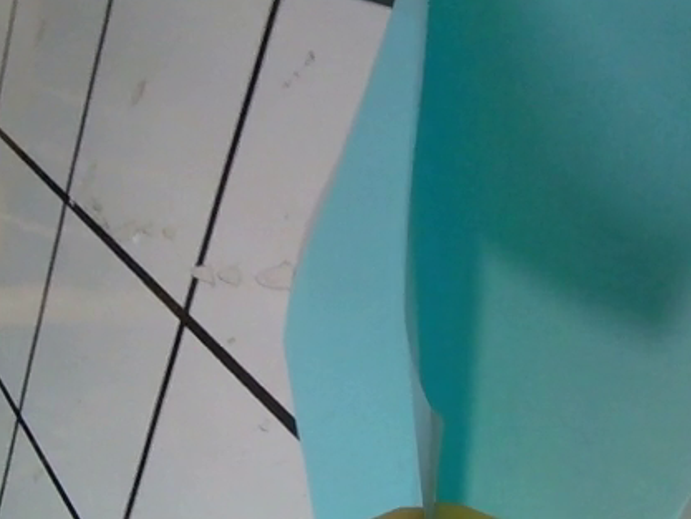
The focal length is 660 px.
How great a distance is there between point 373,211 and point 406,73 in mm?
30

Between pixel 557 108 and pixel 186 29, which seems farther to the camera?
pixel 186 29

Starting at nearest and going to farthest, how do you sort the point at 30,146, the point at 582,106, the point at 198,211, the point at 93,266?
the point at 582,106, the point at 198,211, the point at 93,266, the point at 30,146

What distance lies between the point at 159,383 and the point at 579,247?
0.145 metres

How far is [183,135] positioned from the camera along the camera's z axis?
0.207m

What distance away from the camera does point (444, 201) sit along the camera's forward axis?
0.425ft

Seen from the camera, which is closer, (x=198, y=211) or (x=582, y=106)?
(x=582, y=106)

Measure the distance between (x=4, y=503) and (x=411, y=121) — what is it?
10.63 inches

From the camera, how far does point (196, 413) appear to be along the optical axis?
0.192 m

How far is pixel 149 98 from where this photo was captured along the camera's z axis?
0.731ft

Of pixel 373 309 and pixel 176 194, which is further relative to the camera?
pixel 176 194

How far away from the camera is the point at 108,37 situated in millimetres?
249

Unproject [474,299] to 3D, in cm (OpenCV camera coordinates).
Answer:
(2.5, 0.8, 12.3)

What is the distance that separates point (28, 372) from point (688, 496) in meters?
0.268

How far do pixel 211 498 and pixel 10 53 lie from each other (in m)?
0.241

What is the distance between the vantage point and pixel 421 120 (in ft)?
0.444

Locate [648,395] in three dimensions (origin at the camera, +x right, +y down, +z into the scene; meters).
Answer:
(0.048, 0.021, 0.097)

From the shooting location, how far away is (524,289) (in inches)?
4.53

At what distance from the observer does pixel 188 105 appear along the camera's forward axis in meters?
0.205

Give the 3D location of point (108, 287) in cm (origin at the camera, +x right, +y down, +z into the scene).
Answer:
(-8.2, 1.0, 23.7)

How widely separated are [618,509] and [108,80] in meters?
0.220

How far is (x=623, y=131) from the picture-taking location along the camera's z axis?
0.103m

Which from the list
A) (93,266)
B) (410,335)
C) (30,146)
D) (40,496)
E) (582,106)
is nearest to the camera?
(582,106)
